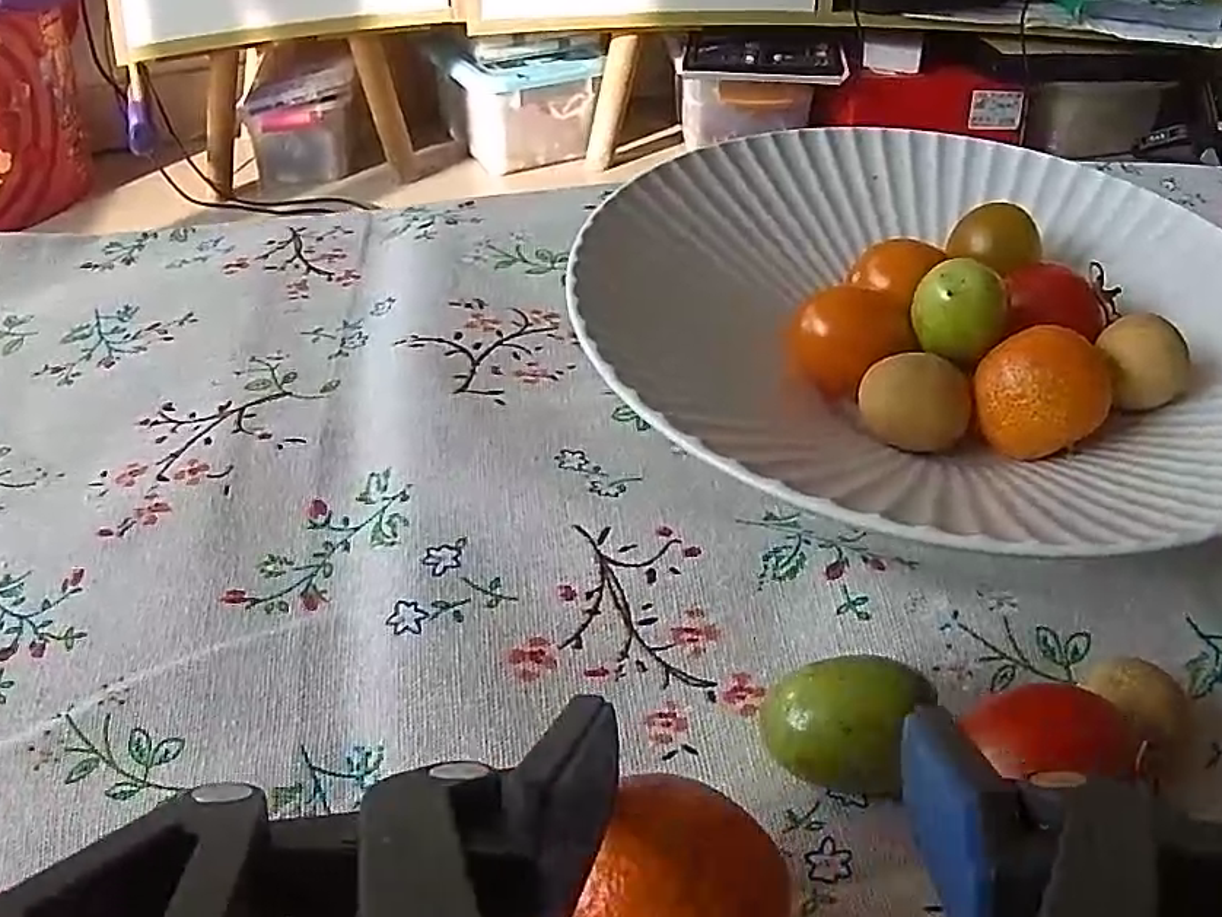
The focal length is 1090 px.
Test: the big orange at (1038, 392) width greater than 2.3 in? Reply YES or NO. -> NO
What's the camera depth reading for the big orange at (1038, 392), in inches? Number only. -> 10.1
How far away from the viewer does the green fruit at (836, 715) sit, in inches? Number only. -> 7.7
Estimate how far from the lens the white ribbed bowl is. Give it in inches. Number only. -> 11.6
